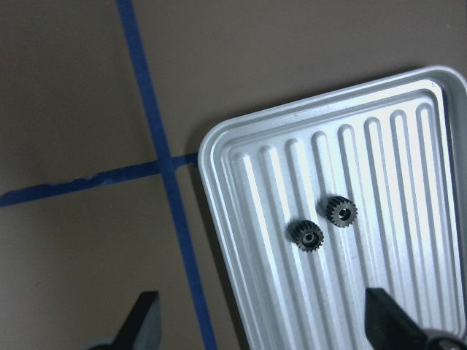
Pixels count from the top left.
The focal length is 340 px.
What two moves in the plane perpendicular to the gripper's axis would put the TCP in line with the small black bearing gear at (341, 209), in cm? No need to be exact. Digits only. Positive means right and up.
[7, 2]
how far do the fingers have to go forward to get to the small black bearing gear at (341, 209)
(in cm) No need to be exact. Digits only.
10
